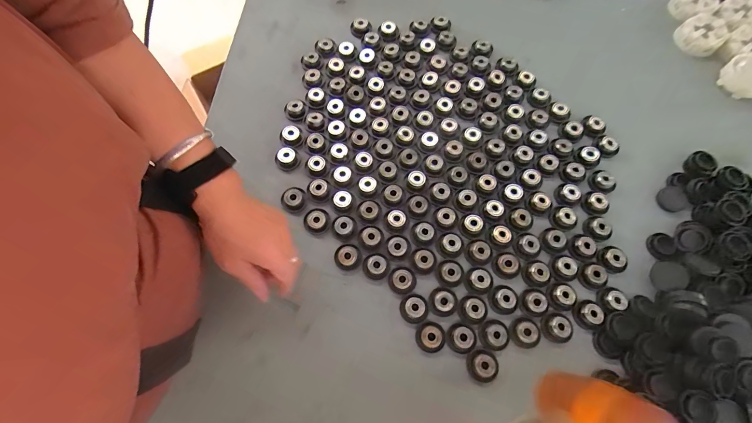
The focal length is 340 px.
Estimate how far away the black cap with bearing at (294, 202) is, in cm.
42.1
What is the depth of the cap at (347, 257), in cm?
40.2
